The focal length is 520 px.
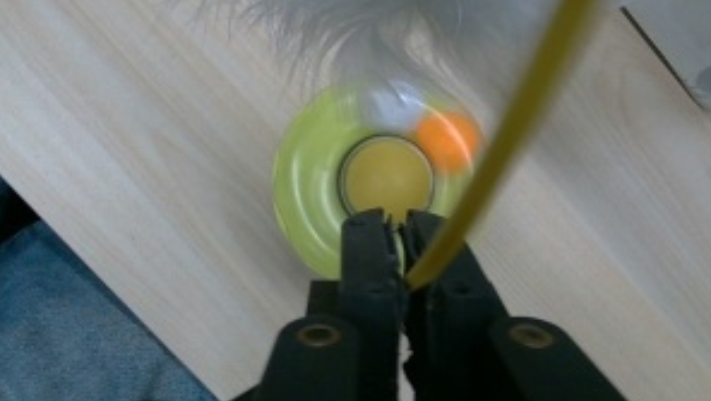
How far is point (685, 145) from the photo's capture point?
0.868ft

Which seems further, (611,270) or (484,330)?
(611,270)

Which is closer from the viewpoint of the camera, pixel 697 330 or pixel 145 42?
pixel 145 42

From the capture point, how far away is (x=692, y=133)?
0.869 feet

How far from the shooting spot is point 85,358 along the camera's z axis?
10.69 inches

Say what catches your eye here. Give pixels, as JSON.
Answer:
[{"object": "orange ball", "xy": [445, 140]}, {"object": "thin yellow wand", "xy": [539, 90]}]

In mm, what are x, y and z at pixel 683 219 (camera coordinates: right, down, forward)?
(166, 10, 265)

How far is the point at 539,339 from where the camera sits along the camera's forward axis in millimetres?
70

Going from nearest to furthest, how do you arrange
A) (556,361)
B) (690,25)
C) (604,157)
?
(556,361) < (690,25) < (604,157)

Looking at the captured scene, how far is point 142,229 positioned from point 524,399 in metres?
0.222

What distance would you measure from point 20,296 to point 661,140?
352mm

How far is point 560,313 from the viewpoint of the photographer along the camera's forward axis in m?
0.261

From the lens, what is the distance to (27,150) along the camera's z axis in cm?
24.2

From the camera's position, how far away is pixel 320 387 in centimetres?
6.1

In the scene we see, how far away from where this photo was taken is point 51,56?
0.242m

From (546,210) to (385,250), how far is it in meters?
0.184

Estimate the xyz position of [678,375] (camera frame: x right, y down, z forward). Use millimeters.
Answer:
(166, 90, 266)

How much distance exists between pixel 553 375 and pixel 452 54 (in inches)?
8.49
